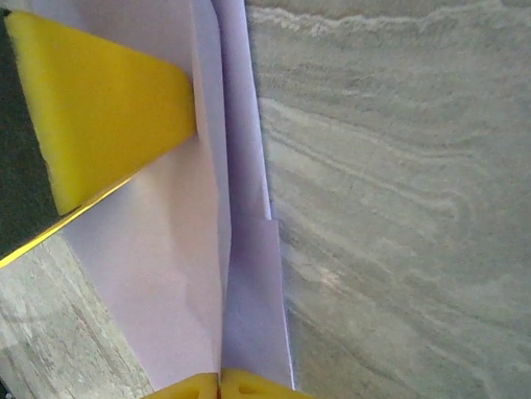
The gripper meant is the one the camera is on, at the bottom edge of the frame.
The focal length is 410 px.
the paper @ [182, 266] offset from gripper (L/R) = Left by 1.0 cm.
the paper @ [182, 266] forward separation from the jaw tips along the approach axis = 2.7 cm.
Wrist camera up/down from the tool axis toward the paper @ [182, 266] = Up.
